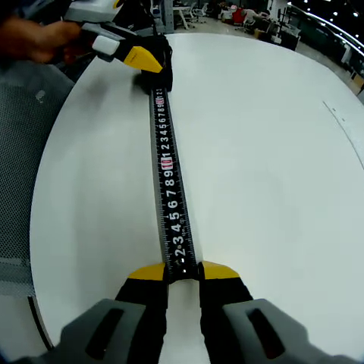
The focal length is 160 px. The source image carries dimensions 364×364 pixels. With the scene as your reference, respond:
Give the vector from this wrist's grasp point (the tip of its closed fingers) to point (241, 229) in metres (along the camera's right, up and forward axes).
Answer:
(0.049, 0.023, 0.012)

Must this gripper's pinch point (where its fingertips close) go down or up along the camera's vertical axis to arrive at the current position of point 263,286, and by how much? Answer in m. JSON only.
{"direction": "down", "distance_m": 0.030}

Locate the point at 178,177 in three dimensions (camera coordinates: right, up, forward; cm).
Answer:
(-0.3, 0.4, 14.3)

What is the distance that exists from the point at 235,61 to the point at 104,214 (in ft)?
1.27

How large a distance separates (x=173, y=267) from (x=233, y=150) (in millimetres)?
134

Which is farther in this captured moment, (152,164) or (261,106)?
(261,106)

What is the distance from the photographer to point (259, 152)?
16.9cm

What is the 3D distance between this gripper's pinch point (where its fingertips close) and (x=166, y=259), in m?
0.02

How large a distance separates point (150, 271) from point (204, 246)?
0.186 feet

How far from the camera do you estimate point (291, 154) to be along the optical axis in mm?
169

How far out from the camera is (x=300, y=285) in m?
0.11

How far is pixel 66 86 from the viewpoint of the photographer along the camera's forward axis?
0.842 feet

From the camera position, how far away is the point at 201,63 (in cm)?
26.4

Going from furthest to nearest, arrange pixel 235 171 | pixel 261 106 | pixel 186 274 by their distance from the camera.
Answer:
pixel 261 106, pixel 235 171, pixel 186 274

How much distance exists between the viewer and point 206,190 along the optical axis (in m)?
0.15

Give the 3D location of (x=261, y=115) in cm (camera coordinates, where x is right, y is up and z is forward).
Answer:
(11.2, 9.6, 19.5)

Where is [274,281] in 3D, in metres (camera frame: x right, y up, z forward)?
(0.088, -0.094, 0.112)

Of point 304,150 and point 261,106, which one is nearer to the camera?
point 304,150

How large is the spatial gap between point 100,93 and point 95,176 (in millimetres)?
177

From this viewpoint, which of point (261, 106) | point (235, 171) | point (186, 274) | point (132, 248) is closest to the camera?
point (186, 274)

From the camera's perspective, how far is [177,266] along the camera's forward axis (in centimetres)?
10.8

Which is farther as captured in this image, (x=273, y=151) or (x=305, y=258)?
(x=273, y=151)

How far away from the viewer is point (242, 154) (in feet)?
0.55

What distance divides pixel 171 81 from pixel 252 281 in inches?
10.39

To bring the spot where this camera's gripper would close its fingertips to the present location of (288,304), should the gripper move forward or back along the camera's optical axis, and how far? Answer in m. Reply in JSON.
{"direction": "back", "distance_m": 0.025}

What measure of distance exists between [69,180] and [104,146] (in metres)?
0.06

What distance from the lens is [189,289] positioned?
0.11 metres
